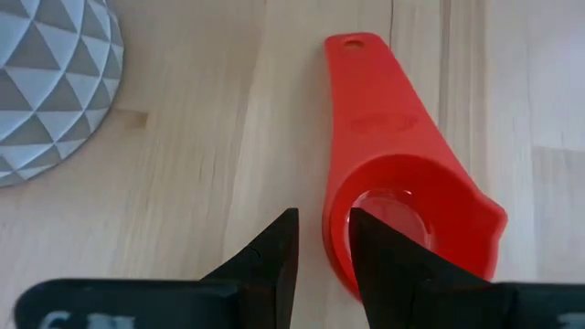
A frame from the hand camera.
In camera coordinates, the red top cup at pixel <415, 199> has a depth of 13.2 centimetres.
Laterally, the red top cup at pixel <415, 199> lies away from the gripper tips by 4.4 centimetres right.
